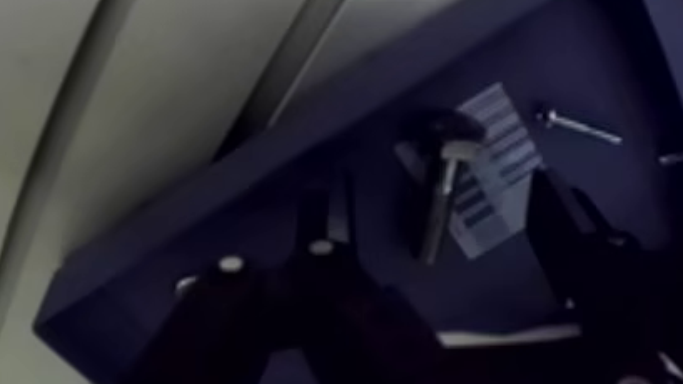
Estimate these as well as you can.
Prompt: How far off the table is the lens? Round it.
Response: 17 cm.

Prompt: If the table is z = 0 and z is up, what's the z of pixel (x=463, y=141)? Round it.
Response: 2 cm.

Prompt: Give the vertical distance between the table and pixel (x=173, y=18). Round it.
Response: 0 cm.

